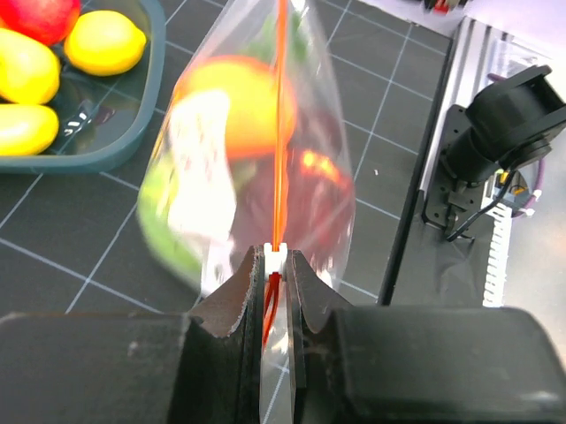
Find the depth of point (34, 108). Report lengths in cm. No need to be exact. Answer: around 36 cm
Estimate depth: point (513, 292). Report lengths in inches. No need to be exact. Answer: around 16 in
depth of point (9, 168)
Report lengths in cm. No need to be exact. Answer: around 32 cm
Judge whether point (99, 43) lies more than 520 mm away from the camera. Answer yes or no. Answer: no
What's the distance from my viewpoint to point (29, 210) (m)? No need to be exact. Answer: around 0.36 m
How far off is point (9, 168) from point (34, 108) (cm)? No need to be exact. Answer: around 8 cm
